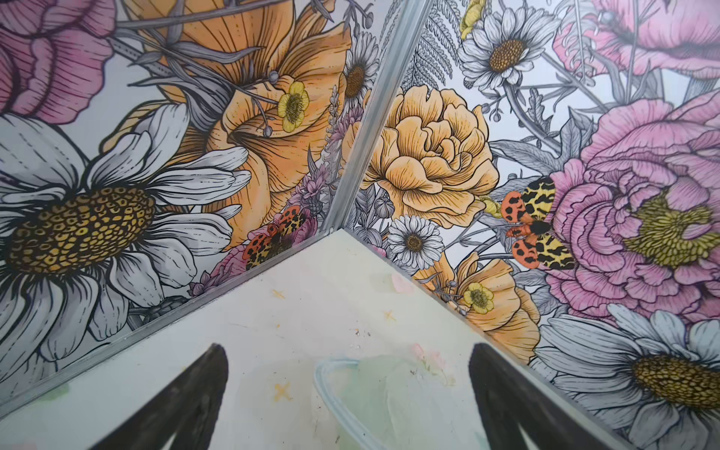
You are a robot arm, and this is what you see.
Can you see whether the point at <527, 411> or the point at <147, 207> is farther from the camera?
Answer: the point at <147, 207>
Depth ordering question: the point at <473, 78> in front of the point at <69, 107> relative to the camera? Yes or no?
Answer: no
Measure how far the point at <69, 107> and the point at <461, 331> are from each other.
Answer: 59.2 centimetres
